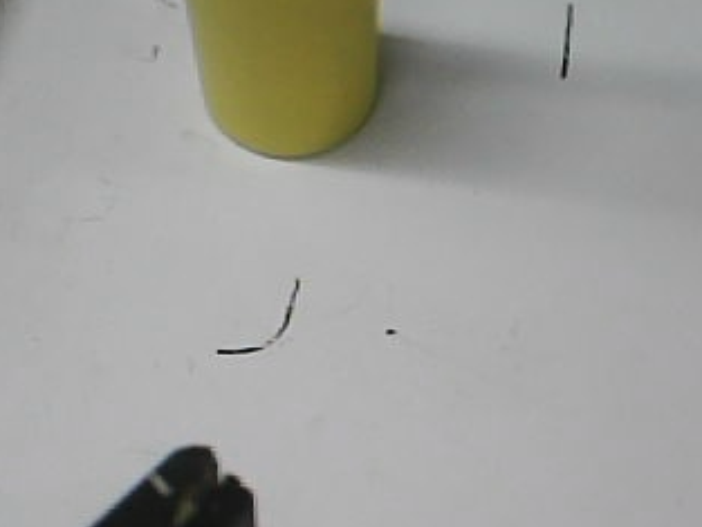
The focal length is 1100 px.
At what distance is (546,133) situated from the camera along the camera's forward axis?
0.407 metres

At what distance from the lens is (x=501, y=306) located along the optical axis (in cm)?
37.3

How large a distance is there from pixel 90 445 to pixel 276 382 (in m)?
0.058

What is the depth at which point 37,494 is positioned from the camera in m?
0.346

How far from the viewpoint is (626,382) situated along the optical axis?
0.361 meters

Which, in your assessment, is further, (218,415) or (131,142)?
(131,142)

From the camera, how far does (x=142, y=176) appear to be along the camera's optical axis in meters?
0.397

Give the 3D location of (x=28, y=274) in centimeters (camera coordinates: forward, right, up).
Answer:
(37.9, -10.4, -0.3)

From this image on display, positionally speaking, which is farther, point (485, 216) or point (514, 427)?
point (485, 216)

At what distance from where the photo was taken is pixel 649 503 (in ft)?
1.123

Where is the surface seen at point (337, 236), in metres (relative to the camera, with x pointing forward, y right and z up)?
(0.386, -0.005, 0.009)

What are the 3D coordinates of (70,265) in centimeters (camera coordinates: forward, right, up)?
(38.0, -9.2, 0.0)

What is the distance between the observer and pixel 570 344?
367mm

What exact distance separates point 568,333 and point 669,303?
0.125 feet

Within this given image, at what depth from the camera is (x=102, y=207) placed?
1.282ft

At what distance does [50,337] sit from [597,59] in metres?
0.224

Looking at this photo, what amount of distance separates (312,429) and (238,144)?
4.34 inches

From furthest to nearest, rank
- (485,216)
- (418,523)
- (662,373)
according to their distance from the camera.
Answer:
(485,216)
(662,373)
(418,523)

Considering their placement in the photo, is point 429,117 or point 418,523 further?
point 429,117

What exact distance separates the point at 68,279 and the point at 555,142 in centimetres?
17.7

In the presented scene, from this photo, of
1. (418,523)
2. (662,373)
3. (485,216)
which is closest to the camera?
(418,523)

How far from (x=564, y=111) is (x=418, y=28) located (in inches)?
2.63

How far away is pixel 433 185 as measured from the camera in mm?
396
